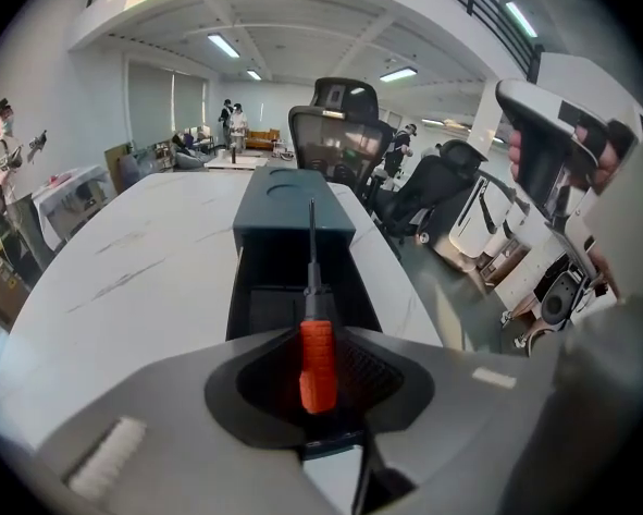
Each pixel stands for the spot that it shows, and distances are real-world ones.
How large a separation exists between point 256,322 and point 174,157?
5353mm

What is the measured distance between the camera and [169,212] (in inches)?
10.24

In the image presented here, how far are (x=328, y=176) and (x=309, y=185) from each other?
70.8 cm

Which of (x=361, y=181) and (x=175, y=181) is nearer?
(x=175, y=181)

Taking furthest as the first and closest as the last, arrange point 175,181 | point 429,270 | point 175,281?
1. point 429,270
2. point 175,181
3. point 175,281

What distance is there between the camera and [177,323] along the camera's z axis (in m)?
0.14

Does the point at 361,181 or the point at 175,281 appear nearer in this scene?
the point at 175,281

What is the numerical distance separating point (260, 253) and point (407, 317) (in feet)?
0.70

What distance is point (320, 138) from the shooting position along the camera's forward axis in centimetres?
70.5

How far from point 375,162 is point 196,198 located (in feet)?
2.51

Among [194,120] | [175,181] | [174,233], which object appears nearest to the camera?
[174,233]

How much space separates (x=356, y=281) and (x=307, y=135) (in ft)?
2.79

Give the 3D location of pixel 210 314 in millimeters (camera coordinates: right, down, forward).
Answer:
(-127, 67, 163)

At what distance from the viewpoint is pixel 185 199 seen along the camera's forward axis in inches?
11.85

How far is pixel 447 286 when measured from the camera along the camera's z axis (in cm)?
129.9

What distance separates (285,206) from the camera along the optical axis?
21.6cm

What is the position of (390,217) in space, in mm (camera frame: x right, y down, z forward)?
(526, -304, 1179)

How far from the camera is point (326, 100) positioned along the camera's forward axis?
0.51 metres

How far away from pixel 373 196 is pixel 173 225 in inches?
48.09

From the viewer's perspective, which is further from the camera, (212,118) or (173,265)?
(212,118)

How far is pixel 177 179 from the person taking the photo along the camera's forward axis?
1.204 ft

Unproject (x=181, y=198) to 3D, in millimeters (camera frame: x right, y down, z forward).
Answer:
(-335, -137, 302)

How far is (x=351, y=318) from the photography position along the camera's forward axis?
0.18 meters
